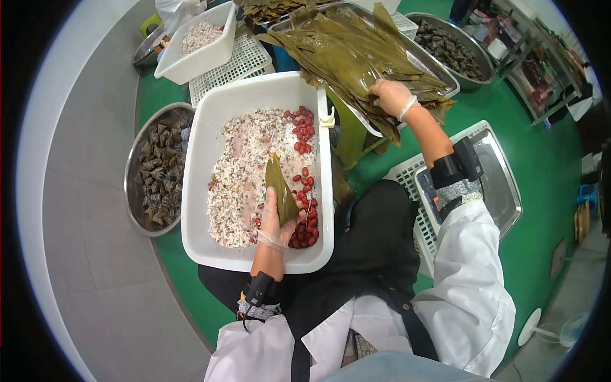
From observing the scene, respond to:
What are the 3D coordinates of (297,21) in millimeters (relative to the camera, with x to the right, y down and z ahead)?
(-73, -635, 534)

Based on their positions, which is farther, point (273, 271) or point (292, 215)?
point (292, 215)

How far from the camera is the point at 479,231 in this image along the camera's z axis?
0.202m

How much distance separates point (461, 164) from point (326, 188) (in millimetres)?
276

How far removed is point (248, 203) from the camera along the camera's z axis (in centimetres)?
59.5

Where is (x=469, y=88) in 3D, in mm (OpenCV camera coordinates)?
(1173, -777, 1015)

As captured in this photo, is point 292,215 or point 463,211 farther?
point 292,215

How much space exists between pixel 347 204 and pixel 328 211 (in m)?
0.470

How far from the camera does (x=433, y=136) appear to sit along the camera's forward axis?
294 mm

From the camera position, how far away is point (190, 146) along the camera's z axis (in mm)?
476

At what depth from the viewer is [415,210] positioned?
48.8cm

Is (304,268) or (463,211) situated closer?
(463,211)

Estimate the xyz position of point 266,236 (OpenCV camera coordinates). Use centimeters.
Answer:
(-9.8, 9.2, 36.2)

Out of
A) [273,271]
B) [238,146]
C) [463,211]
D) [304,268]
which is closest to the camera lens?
[463,211]

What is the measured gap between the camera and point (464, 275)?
0.176 m

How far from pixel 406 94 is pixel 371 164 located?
1.978ft

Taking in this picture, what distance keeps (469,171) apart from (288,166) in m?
0.493

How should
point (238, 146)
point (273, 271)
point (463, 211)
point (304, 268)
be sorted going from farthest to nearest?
1. point (238, 146)
2. point (304, 268)
3. point (273, 271)
4. point (463, 211)

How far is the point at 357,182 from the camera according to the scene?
35.91 inches

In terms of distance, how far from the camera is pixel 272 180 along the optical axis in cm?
38.6

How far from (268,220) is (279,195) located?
0.055 metres

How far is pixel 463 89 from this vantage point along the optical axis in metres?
1.050

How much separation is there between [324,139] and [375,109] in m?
0.154
